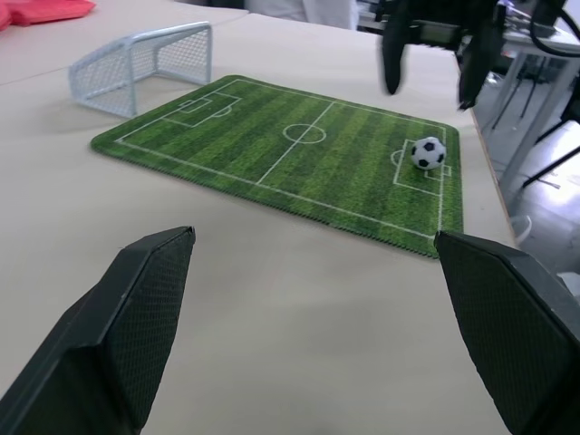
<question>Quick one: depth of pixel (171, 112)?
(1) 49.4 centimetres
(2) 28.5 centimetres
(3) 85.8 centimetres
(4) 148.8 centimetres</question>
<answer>(2)</answer>
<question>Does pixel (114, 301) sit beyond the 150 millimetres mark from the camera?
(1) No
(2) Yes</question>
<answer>(1)</answer>
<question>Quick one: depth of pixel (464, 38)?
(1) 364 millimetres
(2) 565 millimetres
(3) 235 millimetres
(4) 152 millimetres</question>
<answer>(3)</answer>
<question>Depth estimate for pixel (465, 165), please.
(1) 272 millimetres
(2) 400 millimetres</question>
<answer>(1)</answer>
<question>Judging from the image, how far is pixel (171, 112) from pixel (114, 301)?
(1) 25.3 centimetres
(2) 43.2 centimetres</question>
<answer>(1)</answer>
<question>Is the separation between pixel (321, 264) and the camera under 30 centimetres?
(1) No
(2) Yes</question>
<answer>(2)</answer>
